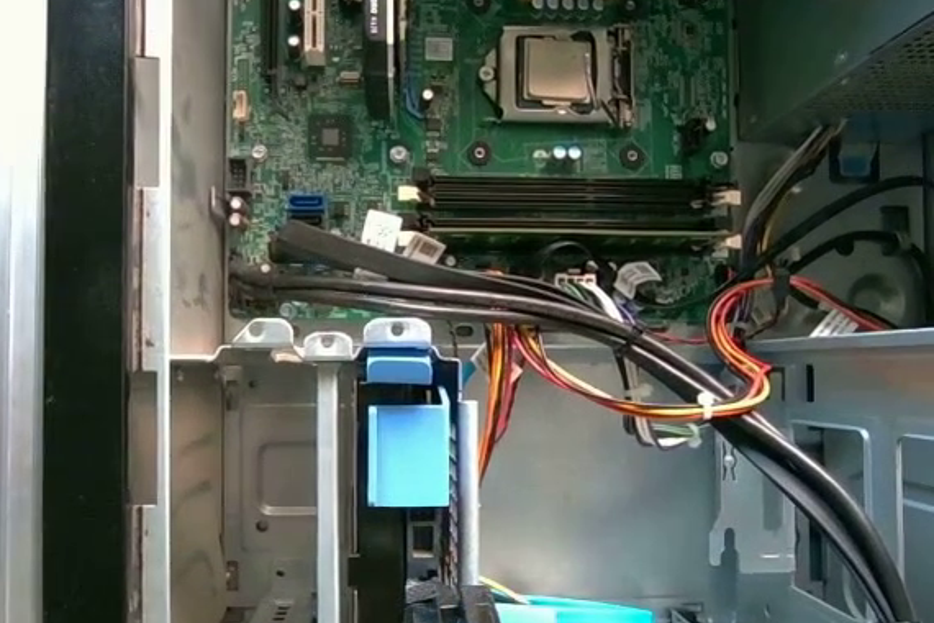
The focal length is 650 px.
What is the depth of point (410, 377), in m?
0.16
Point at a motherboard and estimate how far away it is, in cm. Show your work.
Pixel: (528, 107)
Opposite edges: (230, 127), (729, 127)
Size in pixels = 729 - 230 = 499 px
Physical size: about 24.3 cm
Distance from the camera = focal length * physical size / size in pixels = 650 * 24.3 / 499 = 31.7 cm
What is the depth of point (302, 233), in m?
0.24
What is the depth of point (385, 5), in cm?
24.0
